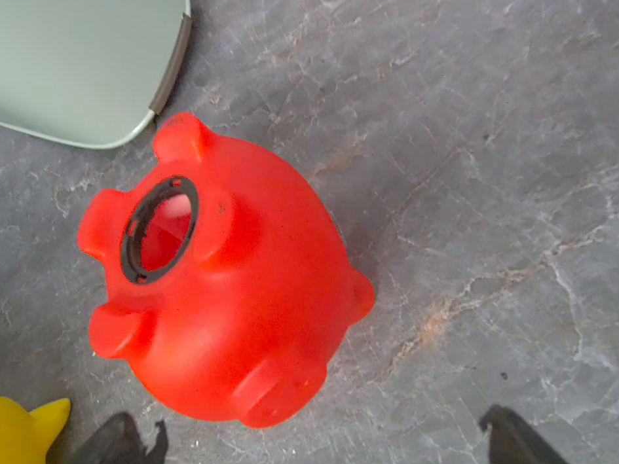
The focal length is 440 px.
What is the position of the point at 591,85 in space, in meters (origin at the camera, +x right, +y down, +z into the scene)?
(0.140, -0.068, 0.212)

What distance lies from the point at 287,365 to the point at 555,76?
0.19 metres

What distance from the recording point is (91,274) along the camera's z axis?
32.0 cm

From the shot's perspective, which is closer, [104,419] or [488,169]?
[488,169]

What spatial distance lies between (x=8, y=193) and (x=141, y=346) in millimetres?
296

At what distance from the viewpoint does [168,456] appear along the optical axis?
0.27m

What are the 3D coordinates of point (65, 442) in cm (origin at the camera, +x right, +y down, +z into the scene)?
(-15.8, 12.5, 30.1)

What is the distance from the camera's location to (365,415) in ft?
0.75

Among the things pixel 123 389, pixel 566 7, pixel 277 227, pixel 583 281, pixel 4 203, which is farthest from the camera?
pixel 4 203

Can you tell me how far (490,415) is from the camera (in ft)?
0.68

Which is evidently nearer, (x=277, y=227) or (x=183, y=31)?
(x=277, y=227)

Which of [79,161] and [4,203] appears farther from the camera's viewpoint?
[4,203]

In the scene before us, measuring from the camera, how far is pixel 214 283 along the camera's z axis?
0.16 m

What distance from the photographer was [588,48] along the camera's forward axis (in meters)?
0.21

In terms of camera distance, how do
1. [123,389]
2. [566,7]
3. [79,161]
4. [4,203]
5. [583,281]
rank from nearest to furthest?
[583,281] → [566,7] → [123,389] → [79,161] → [4,203]

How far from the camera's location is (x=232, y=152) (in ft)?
0.60

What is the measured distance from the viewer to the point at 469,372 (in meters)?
0.21

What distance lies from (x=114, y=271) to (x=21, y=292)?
0.698 ft

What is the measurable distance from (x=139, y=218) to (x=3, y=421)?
16.3 cm

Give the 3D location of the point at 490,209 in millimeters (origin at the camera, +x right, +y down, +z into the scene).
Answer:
(91, -12, 221)

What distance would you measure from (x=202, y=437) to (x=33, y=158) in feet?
0.87

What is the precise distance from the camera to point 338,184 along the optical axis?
25.6 cm

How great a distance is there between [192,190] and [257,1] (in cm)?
19.3
